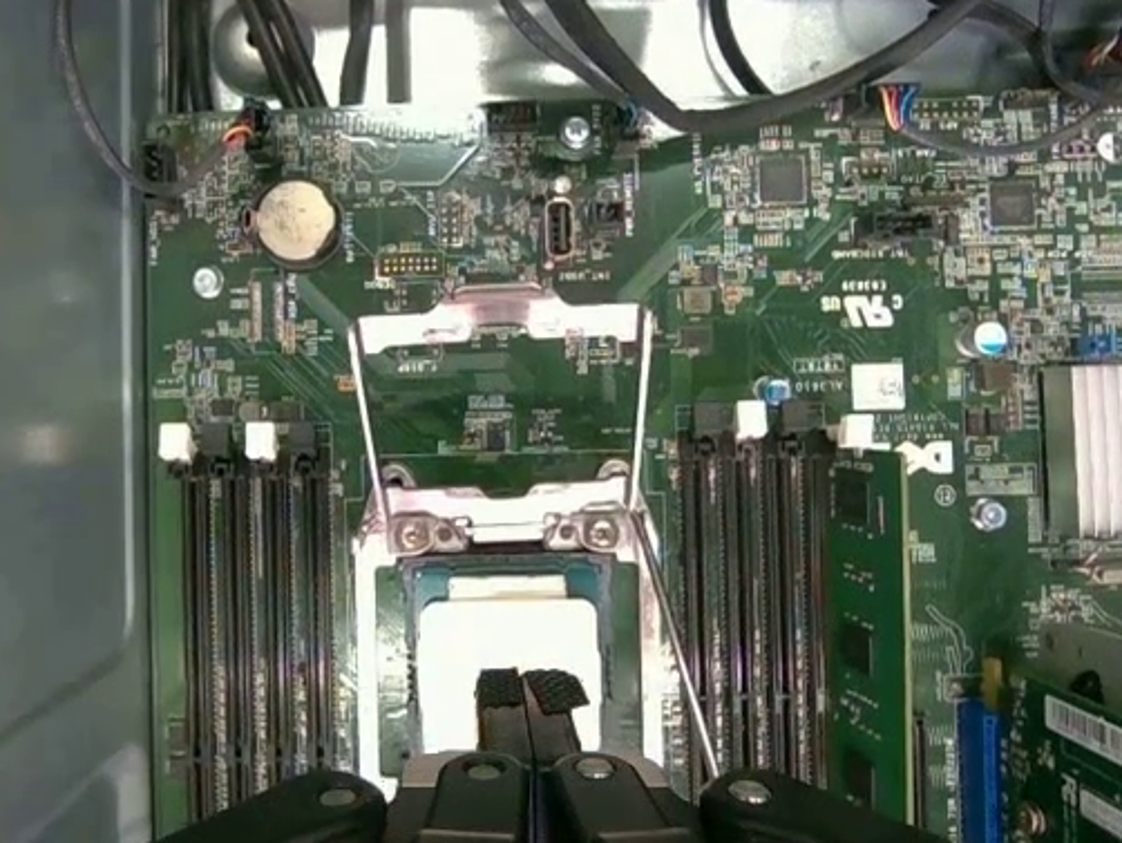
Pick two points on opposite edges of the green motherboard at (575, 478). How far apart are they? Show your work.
True size ≈ 22.7 cm
Opposite edges: (150, 478), (1056, 478)
Apparent size = 1056 - 150 = 906 px
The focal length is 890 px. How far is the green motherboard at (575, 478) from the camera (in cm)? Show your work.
Distance from the camera = focal length · true size / apparent size = 890 · 22.7 / 906 = 22.3 cm
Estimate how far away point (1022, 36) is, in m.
0.222
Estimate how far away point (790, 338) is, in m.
0.223
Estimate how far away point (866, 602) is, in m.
0.199
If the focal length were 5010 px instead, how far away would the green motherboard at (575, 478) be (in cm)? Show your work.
Distance from the camera = focal length · true size / apparent size = 5010 · 22.7 / 906 = 125.5 cm
